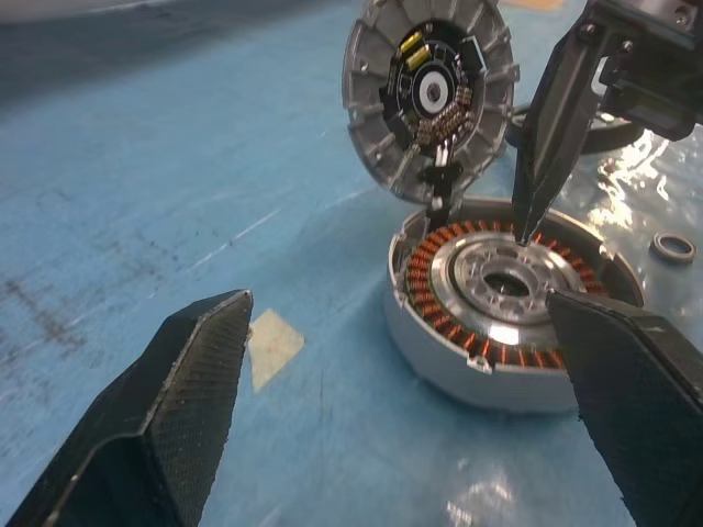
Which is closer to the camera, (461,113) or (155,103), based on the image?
(461,113)

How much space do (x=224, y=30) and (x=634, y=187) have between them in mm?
403

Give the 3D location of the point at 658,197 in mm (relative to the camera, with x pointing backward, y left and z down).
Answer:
(-263, -188, -42)

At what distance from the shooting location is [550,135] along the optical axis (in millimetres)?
140

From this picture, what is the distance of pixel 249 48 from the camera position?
0.407 m

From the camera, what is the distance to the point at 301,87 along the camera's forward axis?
0.348m

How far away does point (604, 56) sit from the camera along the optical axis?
13.7 centimetres

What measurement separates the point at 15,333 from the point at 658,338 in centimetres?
21.0

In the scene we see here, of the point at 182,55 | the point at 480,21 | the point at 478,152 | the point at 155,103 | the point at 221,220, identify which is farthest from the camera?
the point at 182,55

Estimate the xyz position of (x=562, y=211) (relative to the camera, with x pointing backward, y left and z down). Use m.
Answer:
(-0.249, -0.122, -0.032)

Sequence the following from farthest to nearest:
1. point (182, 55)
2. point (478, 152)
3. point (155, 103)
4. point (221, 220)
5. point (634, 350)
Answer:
point (182, 55)
point (155, 103)
point (221, 220)
point (478, 152)
point (634, 350)

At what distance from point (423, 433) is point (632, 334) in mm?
91

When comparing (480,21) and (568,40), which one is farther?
(480,21)

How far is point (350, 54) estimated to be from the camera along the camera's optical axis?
0.491 ft

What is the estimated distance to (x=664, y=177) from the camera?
279 millimetres

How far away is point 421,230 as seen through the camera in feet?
0.611

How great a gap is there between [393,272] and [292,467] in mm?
73

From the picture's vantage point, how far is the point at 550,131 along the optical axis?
14.0 cm

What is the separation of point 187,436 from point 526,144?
0.443 feet

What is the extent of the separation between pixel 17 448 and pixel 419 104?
18.9cm

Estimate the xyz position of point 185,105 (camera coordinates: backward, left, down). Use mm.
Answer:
(-314, 122, -117)

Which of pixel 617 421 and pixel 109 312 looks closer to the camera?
pixel 617 421

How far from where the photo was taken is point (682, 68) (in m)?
0.135
